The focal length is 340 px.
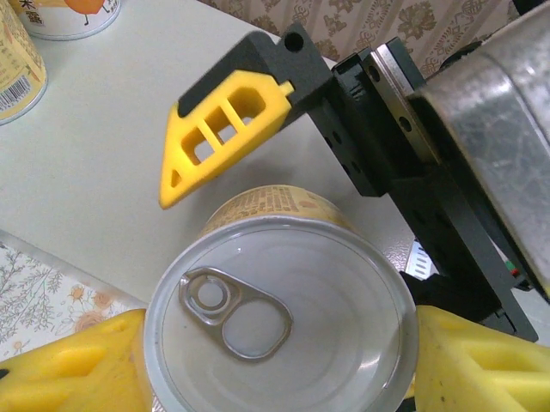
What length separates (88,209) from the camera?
0.582ft

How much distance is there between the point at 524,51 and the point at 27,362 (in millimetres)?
106

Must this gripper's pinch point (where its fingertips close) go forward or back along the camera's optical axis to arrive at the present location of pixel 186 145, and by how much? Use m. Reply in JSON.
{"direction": "forward", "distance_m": 0.024}

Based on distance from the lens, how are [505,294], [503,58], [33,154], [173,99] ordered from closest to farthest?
[503,58]
[505,294]
[33,154]
[173,99]

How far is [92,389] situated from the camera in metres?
0.060

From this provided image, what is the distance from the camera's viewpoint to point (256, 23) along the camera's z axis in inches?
28.60

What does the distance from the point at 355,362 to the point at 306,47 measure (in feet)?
0.300

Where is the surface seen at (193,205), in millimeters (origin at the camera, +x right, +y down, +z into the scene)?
(-47, -1, 187)

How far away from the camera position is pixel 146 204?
18.3 centimetres

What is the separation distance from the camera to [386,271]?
8.5 cm

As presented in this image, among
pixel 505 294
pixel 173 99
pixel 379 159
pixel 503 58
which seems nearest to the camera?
pixel 503 58

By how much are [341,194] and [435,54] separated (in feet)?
1.931

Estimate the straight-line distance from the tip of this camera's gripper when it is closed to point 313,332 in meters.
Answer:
0.011

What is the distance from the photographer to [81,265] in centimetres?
16.5

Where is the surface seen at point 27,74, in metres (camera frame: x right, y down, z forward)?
(-0.142, -0.075, 0.188)

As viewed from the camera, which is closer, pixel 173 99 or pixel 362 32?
pixel 173 99

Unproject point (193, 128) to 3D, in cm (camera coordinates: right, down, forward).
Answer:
(-2.8, -2.6, 11.2)

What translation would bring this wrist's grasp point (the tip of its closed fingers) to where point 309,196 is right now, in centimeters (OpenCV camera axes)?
(0.9, -3.8, 2.2)

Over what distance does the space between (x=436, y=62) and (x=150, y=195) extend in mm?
667

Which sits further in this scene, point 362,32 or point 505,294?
point 362,32

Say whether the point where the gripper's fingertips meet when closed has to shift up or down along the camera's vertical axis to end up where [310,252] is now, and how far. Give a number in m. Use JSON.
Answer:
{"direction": "up", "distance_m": 0.023}

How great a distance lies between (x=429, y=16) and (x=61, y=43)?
60.1 cm

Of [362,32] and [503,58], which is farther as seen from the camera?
[362,32]

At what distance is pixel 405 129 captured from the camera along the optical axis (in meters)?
0.111

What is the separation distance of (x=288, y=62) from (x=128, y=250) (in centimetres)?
12.6

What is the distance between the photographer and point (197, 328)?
8.5 cm

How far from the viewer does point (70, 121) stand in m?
0.198
